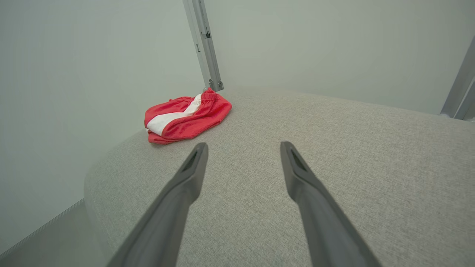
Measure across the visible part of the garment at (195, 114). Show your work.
Physical span: about 18.3 cm
Edge pixels: (147, 129), (230, 104)
Apparent span = sqrt((230 - 147)^2 + (129 - 104)^2) = 87 px
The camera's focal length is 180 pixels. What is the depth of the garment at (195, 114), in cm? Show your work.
Depth = focal length * physical span / apparent span = 180 * 18.3 / 87 = 37.9 cm
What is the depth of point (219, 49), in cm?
97.2
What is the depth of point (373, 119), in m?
0.316
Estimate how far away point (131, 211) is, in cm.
26.6
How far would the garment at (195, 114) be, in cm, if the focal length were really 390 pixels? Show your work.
Depth = focal length * physical span / apparent span = 390 * 18.3 / 87 = 82.0 cm
